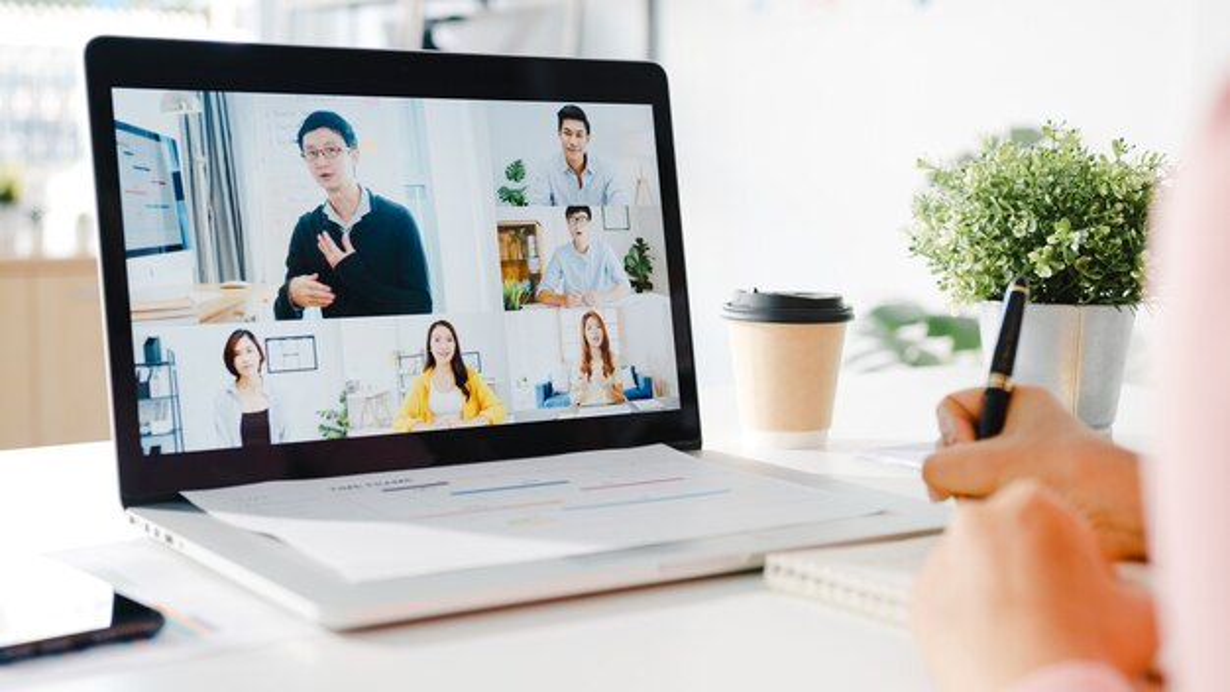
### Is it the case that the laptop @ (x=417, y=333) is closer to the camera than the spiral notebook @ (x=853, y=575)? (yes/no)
No.

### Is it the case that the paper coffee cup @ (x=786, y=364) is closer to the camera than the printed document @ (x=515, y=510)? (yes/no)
No.

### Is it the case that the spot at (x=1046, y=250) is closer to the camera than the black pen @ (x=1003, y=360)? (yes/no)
No.

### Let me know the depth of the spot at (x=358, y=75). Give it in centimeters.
The depth is 133.1 cm.

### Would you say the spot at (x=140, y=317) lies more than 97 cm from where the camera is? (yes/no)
Yes.

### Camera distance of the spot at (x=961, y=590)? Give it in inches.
That's 35.0 in.

